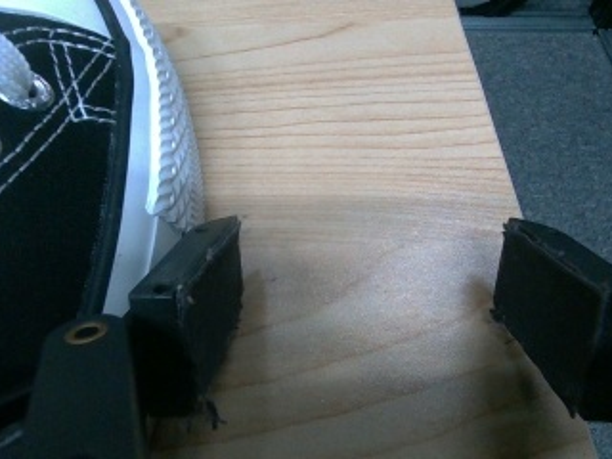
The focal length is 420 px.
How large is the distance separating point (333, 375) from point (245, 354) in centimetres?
2.2

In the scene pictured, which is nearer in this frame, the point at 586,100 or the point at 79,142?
the point at 79,142

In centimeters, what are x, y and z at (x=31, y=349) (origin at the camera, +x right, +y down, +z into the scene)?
(-4.6, 2.0, 7.2)

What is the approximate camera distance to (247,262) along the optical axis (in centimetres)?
11.3

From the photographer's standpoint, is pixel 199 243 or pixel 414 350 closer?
pixel 199 243

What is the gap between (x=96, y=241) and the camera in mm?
82

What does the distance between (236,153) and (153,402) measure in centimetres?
8.1

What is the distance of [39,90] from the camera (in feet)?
0.289

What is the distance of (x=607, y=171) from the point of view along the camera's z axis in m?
0.818

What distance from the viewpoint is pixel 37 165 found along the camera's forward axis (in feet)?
0.267

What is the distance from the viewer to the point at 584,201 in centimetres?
78.5

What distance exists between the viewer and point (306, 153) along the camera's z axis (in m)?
0.130

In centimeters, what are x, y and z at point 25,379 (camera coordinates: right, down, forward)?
(-4.5, 2.4, 6.9)

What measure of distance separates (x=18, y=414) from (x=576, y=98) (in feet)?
3.701

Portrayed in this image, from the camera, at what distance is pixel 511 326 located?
89 mm

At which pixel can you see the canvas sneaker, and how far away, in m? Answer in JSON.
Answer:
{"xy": [8, 192], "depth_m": 0.076}

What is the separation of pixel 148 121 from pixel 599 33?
4.272ft
